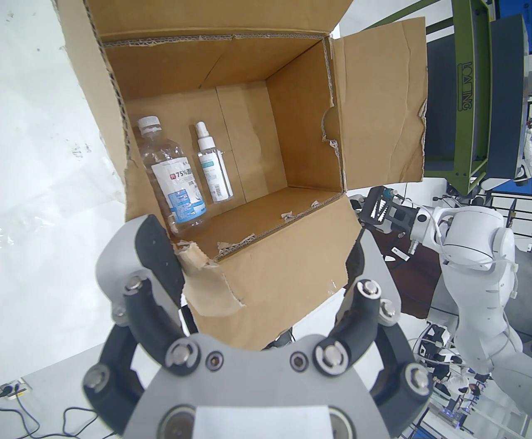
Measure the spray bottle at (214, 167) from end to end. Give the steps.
Real span ≈ 13.6 cm
Edge pixels: (199, 122), (225, 201)
Span in the image = √((225 − 199)² + (201 − 122)²) = 83 px
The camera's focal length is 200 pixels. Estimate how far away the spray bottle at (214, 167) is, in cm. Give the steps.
Depth = focal length × real span / span in the image = 200 × 13.6 / 83 = 32.8 cm
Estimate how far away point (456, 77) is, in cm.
65.7
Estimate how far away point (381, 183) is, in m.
0.331
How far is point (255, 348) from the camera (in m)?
0.232
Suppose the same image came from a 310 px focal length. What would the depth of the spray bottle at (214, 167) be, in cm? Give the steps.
Depth = focal length × real span / span in the image = 310 × 13.6 / 83 = 50.8 cm
